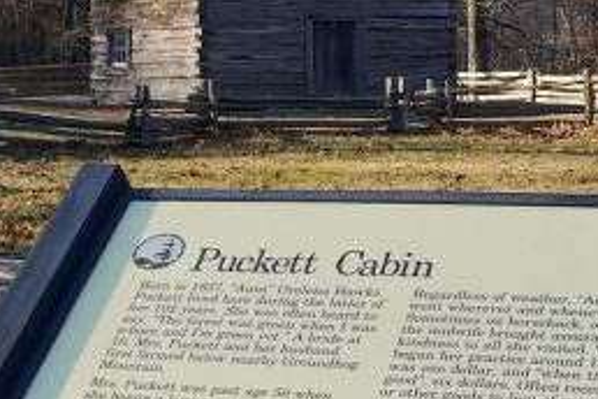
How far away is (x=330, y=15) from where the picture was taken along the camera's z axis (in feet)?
116

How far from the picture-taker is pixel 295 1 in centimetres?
3518

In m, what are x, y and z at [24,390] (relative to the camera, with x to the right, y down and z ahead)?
(-0.59, 0.41, 3.73)

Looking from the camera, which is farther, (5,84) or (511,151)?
(5,84)

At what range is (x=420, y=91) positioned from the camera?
3328cm

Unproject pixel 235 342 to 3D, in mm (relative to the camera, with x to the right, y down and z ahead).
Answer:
(-137, 308, 3710)

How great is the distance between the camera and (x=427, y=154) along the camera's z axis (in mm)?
23734

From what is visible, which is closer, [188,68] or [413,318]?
[413,318]

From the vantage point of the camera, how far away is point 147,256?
4.00m

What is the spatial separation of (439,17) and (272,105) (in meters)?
6.25

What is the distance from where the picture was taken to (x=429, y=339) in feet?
11.6

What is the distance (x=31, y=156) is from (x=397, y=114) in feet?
28.9

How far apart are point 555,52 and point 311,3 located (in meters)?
22.2

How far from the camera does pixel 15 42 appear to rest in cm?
5306

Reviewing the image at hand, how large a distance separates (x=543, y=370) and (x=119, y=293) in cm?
106

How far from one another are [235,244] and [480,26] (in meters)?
44.0

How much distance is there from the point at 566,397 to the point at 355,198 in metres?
0.89

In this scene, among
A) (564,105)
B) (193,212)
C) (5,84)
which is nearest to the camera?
(193,212)

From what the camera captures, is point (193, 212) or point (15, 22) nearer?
point (193, 212)

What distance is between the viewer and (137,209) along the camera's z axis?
4154mm

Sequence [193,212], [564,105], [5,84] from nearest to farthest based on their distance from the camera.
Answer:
[193,212] → [564,105] → [5,84]

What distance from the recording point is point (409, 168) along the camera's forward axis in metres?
20.6

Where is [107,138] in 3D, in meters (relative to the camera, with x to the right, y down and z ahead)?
(-2.83, -0.91, 25.67)
